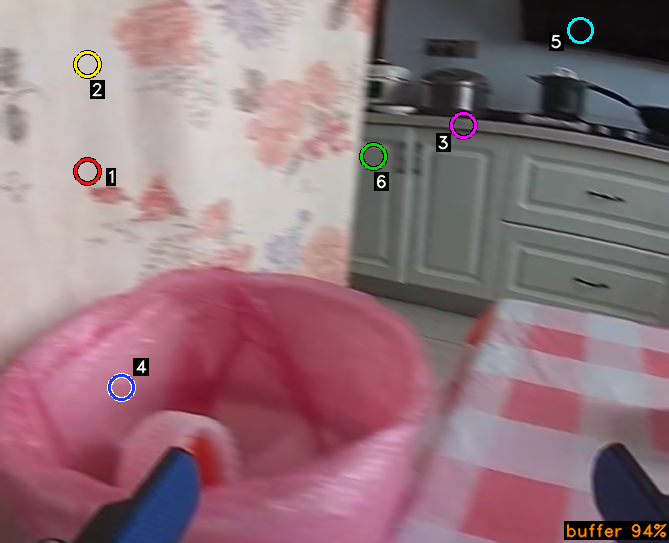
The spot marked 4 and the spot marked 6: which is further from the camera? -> the spot marked 6
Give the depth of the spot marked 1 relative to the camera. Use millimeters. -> approx. 359 mm
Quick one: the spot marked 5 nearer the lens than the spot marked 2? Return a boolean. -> false
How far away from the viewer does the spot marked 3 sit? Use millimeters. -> approx. 1682 mm
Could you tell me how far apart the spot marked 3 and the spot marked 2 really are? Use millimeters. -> approx. 1554 mm
